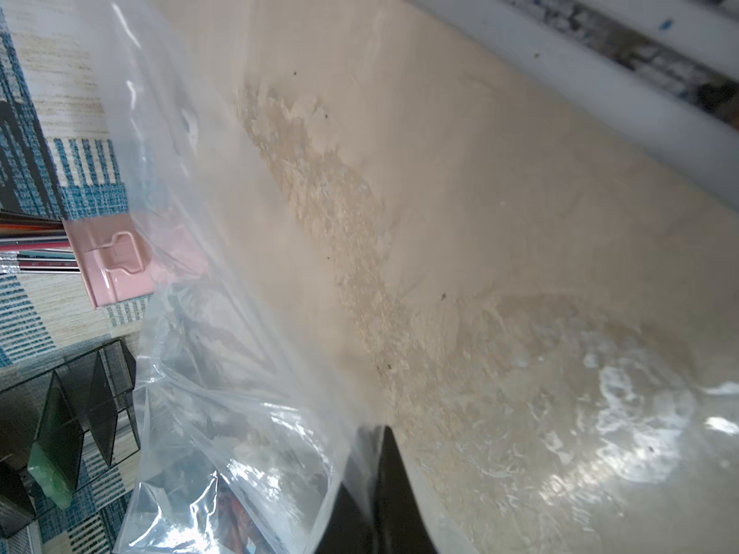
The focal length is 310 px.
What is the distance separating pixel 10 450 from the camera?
27.76 inches

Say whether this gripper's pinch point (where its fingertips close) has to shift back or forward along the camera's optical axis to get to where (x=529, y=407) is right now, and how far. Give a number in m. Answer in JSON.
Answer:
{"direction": "forward", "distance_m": 0.037}

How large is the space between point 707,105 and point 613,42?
3.2cm

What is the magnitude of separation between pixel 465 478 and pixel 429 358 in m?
0.07

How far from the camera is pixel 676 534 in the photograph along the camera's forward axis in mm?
106

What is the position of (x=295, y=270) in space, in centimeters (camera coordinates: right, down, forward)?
(-5.8, -0.5, 24.4)

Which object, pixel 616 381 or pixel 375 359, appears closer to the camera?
pixel 616 381

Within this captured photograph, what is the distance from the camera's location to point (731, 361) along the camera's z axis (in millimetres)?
86

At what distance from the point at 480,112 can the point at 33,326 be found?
805 mm

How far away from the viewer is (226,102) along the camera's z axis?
25.2cm

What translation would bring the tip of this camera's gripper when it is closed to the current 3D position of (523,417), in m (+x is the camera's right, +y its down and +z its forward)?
(0.066, 0.008, 0.041)

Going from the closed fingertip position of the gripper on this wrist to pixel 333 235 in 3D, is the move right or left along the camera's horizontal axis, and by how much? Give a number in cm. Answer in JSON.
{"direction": "left", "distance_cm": 2.4}

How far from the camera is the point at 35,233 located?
29.5 centimetres

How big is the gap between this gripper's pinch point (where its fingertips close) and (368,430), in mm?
145

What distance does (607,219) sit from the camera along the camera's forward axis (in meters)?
0.10

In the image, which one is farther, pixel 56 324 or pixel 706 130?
pixel 56 324

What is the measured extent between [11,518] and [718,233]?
3.645 ft

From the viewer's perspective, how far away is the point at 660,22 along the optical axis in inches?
3.50

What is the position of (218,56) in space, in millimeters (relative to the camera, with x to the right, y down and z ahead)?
(-117, -160, 240)

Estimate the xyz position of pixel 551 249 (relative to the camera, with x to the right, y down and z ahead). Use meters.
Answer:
(0.065, -0.009, 0.110)

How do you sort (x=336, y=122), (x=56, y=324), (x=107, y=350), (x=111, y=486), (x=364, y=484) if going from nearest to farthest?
(x=364, y=484), (x=336, y=122), (x=56, y=324), (x=107, y=350), (x=111, y=486)

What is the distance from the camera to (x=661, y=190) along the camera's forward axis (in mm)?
86

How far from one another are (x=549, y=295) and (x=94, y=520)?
47.10 inches

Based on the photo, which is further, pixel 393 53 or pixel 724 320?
pixel 393 53

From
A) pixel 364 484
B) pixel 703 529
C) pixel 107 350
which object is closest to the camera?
pixel 364 484

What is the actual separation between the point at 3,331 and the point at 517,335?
807mm

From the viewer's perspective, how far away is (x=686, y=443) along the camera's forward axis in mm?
98
